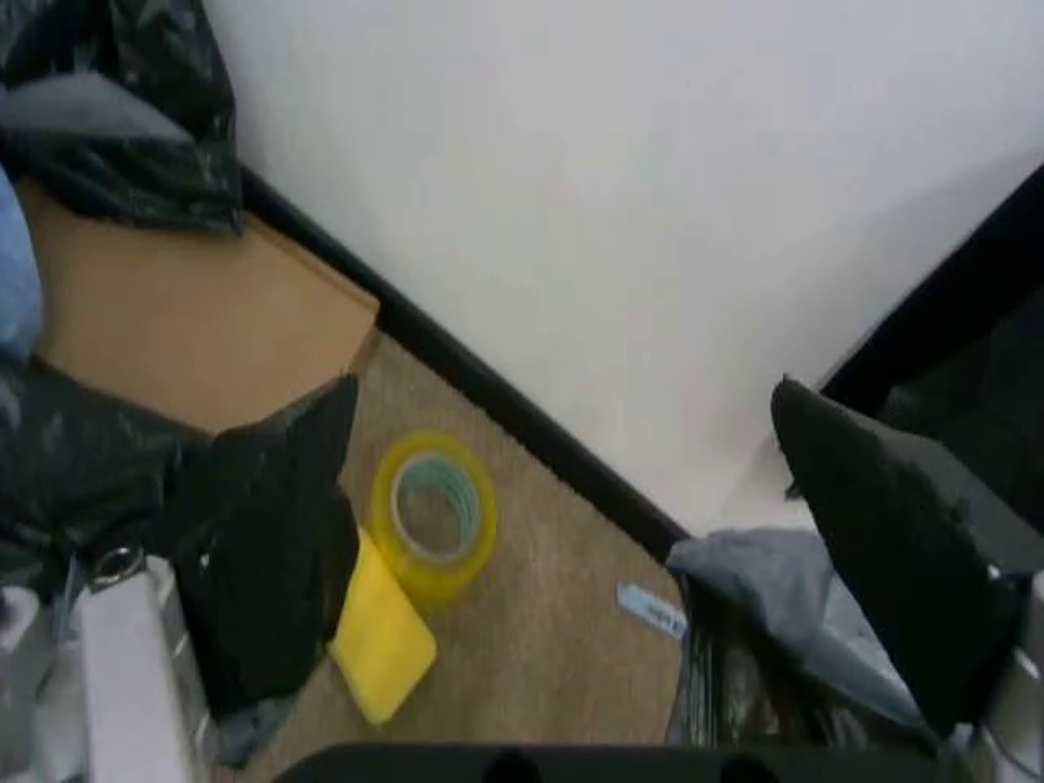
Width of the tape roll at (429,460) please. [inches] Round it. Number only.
5
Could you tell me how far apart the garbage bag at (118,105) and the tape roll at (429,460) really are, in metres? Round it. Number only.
0.33
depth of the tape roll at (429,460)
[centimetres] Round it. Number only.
52
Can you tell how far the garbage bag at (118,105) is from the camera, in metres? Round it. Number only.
0.40
